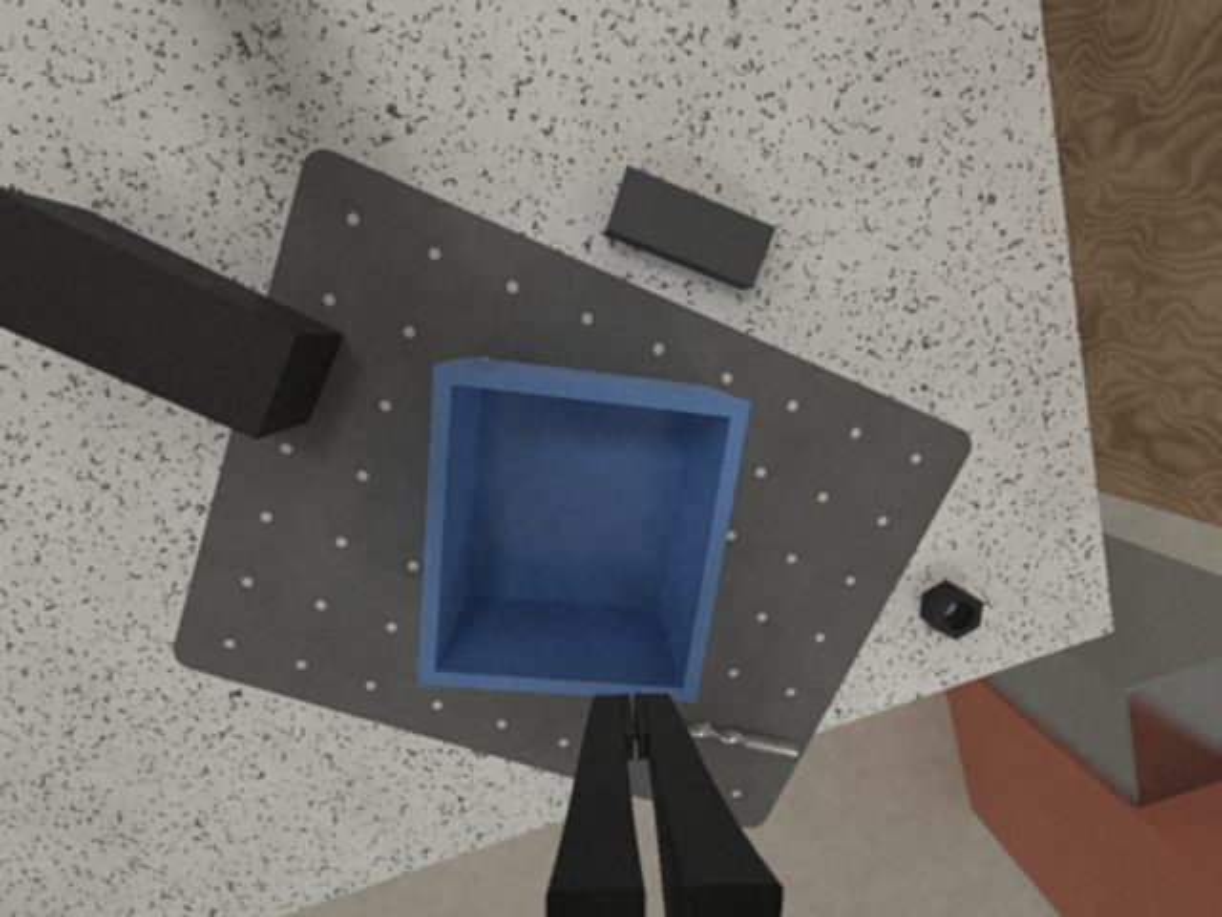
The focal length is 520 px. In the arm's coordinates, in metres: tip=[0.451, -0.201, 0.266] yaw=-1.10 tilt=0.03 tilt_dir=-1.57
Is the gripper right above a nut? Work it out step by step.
Nut: at (957, 618)
Spot straight below the gripper: (598, 490)
Offset right in the image ≈ 0.248 m
Offset up in the image ≈ -0.094 m
Image right, in the arm's axes = (cos(yaw), sin(yaw)) = (cos(-1.10), sin(-1.10)) = (0.454, -0.891)
Image up, in the arm's axes = (-sin(yaw), cos(yaw)) = (0.891, 0.454)
Move = offset right × image right + offset up × image up = 0.248 × (0.454, -0.891) + (-0.094) × (0.891, 0.454) = (0.029, -0.264) m
Target = tip + move = (0.451, -0.201) + (0.029, -0.264) = (0.480, -0.465) m
Length of the move = √(0.029² + (-0.264)²) = 0.266 m
Lined up (within 0.02 m)? 0.266 ≥ 0.02, so no
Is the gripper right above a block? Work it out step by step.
Block: at (688, 230)
Spot straight below the gripper: (598, 490)
Offset right in the image ≈ 0.048 m
Offset up in the image ≈ 0.149 m
Image right, in the arm's axes = (cos(yaw), sin(yaw)) = (cos(-1.10), sin(-1.10)) = (0.454, -0.891)
Image up, in the arm's axes = (-sin(yaw), cos(yaw)) = (0.891, 0.454)
Move = offset right × image right + offset up × image up = 0.048 × (0.454, -0.891) + 0.149 × (0.891, 0.454) = (0.155, 0.025) m
Target = tip + move = (0.451, -0.201) + (0.155, 0.025) = (0.606, -0.176) m
Length of the move = √(0.155² + 0.025²) = 0.157 m
Lined up (within 0.02 m)? 0.157 ≥ 0.02, so no
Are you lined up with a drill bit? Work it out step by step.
Drill bit: at (745, 740)
Spot straight below the gripper: (598, 490)
Offset right in the image ≈ 0.104 m
Offset up in the image ≈ -0.184 m
Image right, in the arm's axes = (cos(yaw), sin(yaw)) = (cos(-1.10), sin(-1.10)) = (0.454, -0.891)
Image up, in the arm's axes = (-sin(yaw), cos(yaw)) = (0.891, 0.454)
Move = offset right × image right + offset up × image up = 0.104 × (0.454, -0.891) + (-0.184) × (0.891, 0.454) = (-0.117, -0.176) m
Target = tip + move = (0.451, -0.201) + (-0.117, -0.176) = (0.334, -0.377) m
Length of the move = √((-0.117)² + (-0.176)²) = 0.211 m
Lined up (within 0.02 m)? 0.211 ≥ 0.02, so no
